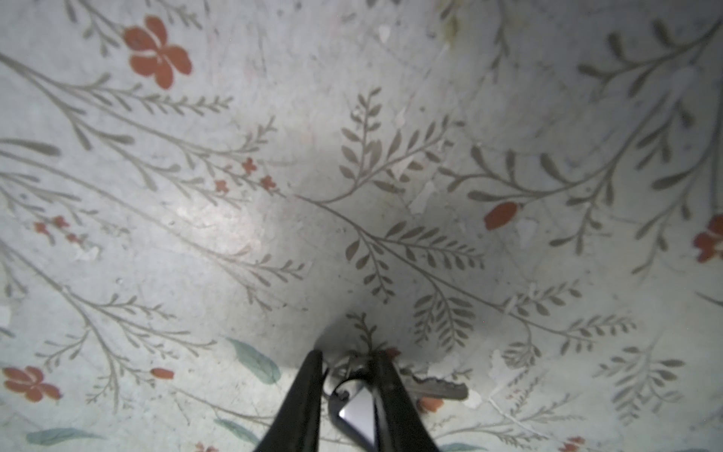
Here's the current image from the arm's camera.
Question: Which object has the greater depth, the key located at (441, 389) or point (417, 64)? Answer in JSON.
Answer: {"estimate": "key located at (441, 389)"}

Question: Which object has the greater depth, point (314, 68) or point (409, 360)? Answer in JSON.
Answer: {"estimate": "point (409, 360)"}

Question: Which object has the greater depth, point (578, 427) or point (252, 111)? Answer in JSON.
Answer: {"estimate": "point (578, 427)"}

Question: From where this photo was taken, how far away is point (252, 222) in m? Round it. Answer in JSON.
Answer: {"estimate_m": 0.08}

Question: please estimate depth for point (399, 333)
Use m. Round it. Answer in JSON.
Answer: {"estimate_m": 0.09}

